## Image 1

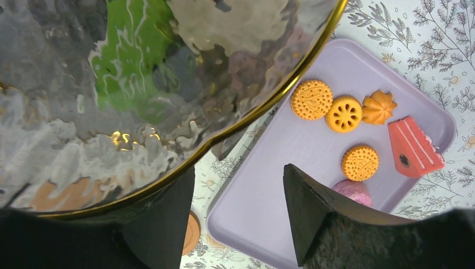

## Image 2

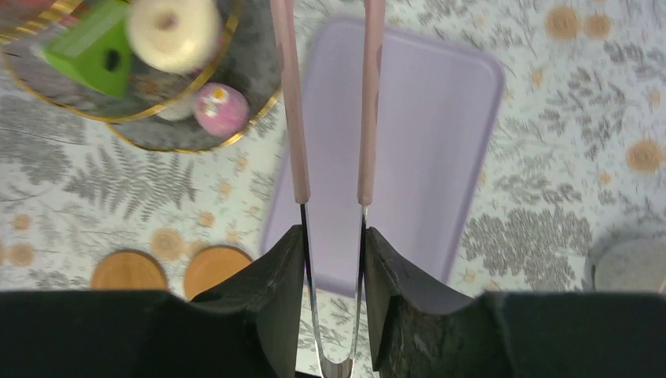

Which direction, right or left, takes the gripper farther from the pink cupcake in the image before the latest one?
Left
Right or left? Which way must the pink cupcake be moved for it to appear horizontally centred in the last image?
Right
